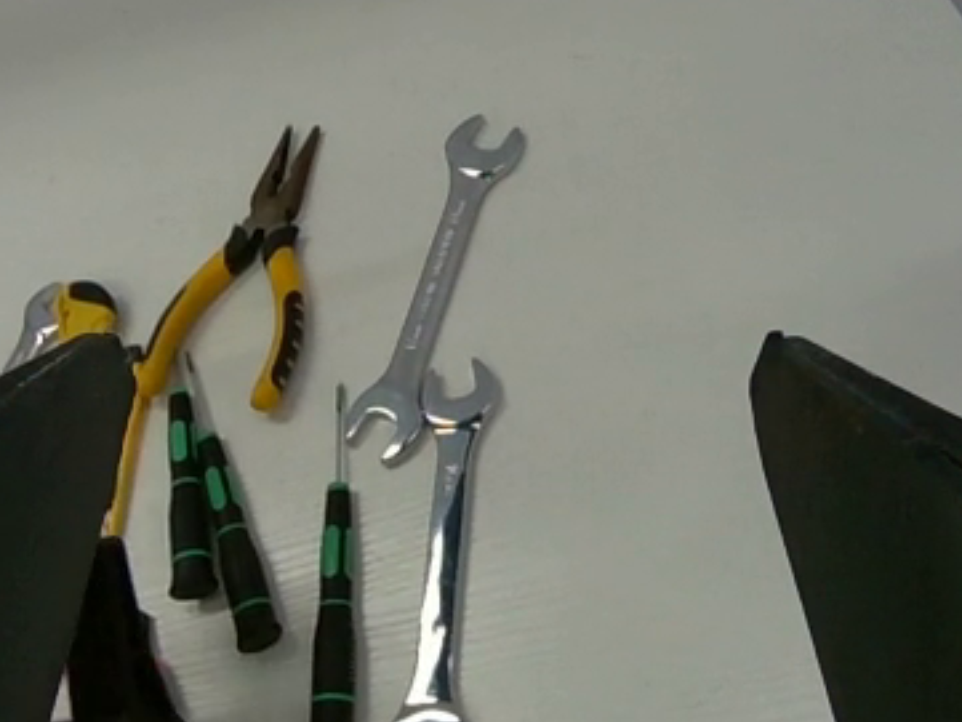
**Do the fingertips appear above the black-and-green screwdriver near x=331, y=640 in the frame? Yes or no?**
Yes

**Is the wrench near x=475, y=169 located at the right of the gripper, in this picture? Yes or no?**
Yes

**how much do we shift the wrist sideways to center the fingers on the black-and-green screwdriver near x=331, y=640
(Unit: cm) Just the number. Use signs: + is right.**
-3.8

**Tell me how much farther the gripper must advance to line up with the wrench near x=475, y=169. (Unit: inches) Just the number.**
10.6

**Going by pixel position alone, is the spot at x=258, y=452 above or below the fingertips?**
Below

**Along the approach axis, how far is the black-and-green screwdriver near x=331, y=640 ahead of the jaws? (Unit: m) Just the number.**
0.052

